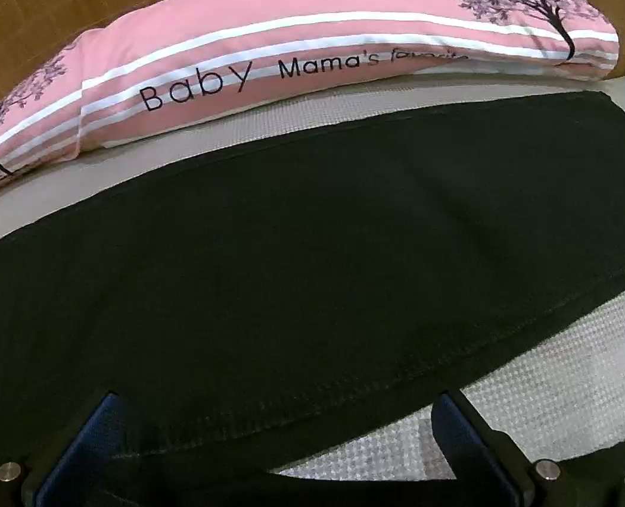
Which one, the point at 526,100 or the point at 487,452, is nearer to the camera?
the point at 487,452

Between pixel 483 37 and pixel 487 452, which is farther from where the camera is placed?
pixel 483 37

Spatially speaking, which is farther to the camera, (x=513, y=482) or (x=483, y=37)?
(x=483, y=37)

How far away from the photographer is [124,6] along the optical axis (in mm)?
339

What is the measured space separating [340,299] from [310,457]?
0.233ft

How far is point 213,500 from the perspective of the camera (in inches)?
4.50

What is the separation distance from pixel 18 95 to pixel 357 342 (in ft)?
1.296

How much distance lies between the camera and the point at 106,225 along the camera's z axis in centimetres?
22.4

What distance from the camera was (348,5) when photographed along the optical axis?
240 mm

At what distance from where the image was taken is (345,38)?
243 mm

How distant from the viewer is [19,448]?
0.125 meters

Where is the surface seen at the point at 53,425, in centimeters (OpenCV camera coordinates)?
(-12.6, 8.3, 13.4)

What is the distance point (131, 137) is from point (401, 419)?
296 mm

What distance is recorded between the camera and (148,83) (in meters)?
0.250

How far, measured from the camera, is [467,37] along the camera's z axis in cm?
24.3

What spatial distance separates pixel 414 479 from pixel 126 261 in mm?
189

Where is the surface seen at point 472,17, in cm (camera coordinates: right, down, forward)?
(13.7, -19.9, 24.2)

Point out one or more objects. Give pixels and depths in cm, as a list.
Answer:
- long pink striped pillow (280,61): 25.1 cm
- beige textured bed cover (547,393): 12.1 cm
